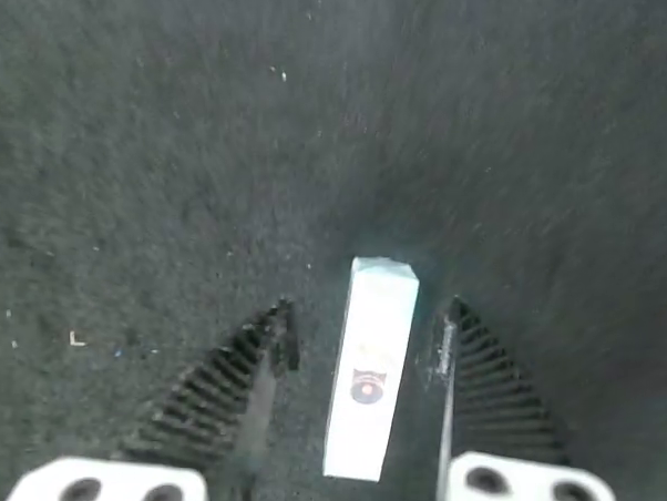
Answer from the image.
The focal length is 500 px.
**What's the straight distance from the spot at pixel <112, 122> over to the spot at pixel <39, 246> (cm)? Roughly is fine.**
About 4 cm.

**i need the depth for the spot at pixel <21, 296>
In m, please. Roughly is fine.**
About 0.14 m.

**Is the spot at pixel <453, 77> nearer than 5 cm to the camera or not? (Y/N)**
N.

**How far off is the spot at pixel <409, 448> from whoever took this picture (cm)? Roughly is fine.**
About 16 cm.

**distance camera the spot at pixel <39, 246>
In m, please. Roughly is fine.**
About 0.14 m.

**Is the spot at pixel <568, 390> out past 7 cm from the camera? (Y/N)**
Y.

